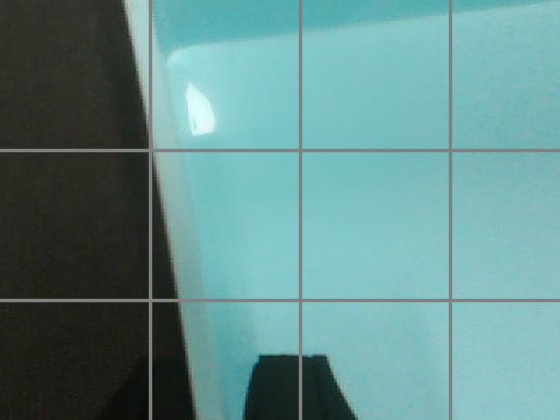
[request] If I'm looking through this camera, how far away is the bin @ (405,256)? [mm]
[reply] Roughly 200 mm.
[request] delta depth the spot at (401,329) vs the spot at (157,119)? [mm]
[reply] Just about 57 mm.
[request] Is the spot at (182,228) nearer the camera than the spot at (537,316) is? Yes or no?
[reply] yes
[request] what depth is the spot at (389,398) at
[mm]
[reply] Looks like 188 mm.
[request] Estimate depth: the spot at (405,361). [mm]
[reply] Depth: 191 mm.
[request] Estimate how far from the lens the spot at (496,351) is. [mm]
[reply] It's roughly 198 mm from the lens.
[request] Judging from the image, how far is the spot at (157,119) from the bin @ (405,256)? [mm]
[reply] Approximately 96 mm.
